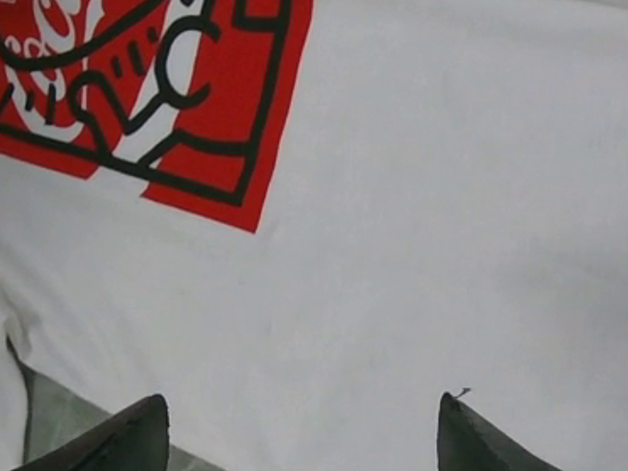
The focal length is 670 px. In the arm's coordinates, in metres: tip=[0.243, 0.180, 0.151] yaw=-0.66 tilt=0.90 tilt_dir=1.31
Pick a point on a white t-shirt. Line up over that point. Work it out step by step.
White t-shirt: at (300, 193)
Spot straight below the gripper: (464, 355)
Offset right in the picture ~ -0.075 m
Offset up in the picture ~ 0.071 m
Picture right, in the arm's axes = (cos(yaw), sin(yaw)) = (cos(-0.66), sin(-0.66)) = (0.790, -0.613)
Picture up, in the arm's axes = (-sin(yaw), cos(yaw)) = (0.613, 0.790)
Move = offset right * picture right + offset up * picture up = -0.075 * (0.790, -0.613) + 0.071 * (0.613, 0.790) = (-0.016, 0.102) m
Target = tip + move = (0.243, 0.180) + (-0.016, 0.102) = (0.227, 0.282) m
Distance to move = sqrt((-0.016)**2 + 0.102**2) = 0.103 m
Lined up before moving (within 0.02 m)? 0.103 >= 0.02, so no
